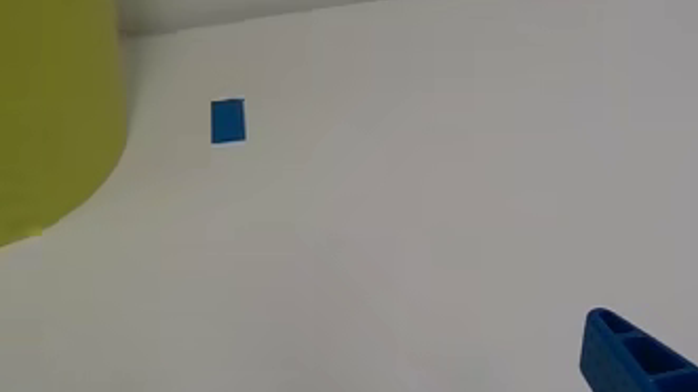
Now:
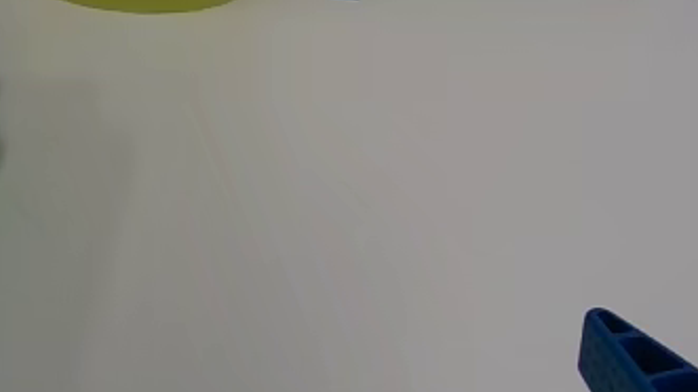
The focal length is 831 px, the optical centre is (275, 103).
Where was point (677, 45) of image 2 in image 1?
[631, 98]
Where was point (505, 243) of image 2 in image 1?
out of view
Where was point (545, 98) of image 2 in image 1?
[460, 256]
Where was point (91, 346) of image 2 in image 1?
out of view
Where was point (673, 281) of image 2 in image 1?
out of view
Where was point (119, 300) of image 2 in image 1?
out of view
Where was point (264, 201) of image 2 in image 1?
out of view
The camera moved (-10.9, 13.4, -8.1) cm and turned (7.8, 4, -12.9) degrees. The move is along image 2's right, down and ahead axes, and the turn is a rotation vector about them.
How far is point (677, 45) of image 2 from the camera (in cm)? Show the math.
In image 1: (631, 98)
Lens distortion: small
With the camera's turn undone = (631, 98) rotated by (-7.8, -4, 12.9) degrees = (549, 282)
Shift in y = 282 - 45 = 237 px
Pixels from centre = 282 - 103 = 179 px
Depth = (focal length · move down - pixels from centre · move ahead) / shift = (831 · 13.4 - 179 · (-8.1)) / 237 = (11135.4 - (-1449.9)) / 237 = 12585.3 / 237 = 53.1 cm
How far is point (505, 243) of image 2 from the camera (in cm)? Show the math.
In image 1: out of view, so can't triangulate
Depth by eye ≈ 32.7 cm
